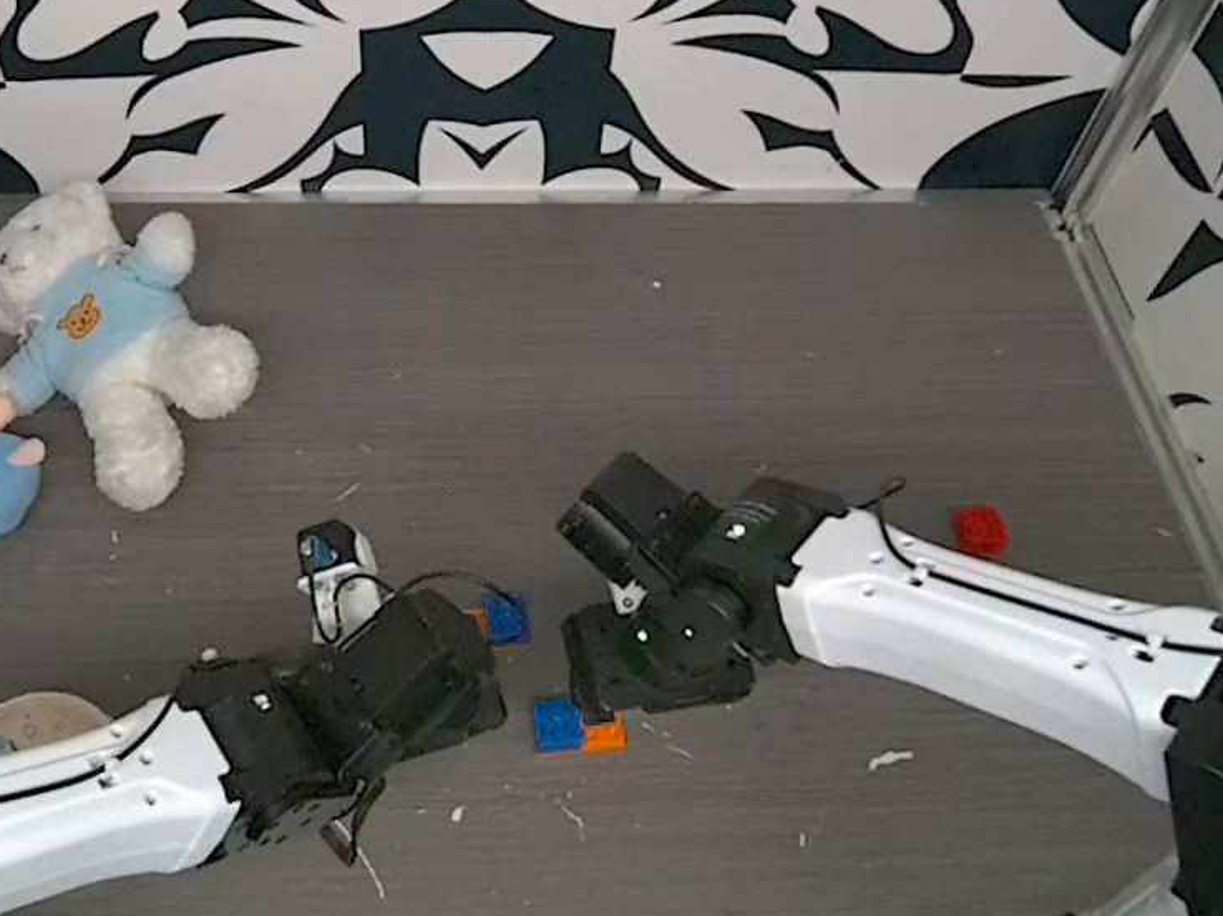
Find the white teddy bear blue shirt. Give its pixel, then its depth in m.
(130, 357), 1.016 m
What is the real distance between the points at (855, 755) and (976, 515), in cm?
22.4
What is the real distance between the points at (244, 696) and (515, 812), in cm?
34.3
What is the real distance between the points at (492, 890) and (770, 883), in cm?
18.6
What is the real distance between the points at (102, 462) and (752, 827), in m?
0.54
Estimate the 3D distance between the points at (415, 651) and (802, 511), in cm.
20.4
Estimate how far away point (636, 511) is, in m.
0.69
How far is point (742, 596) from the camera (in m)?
0.61
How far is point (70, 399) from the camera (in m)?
1.03
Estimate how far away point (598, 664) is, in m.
0.77
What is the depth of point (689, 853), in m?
0.85
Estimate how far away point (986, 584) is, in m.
0.54
